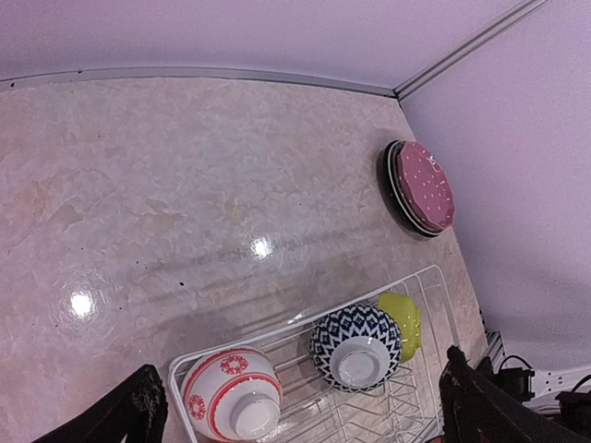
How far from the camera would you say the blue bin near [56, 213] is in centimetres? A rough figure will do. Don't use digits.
Not in this picture

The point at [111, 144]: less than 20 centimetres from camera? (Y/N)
N

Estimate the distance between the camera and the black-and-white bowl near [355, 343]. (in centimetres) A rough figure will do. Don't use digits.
Thirty-four centimetres

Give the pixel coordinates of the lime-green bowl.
[404, 317]

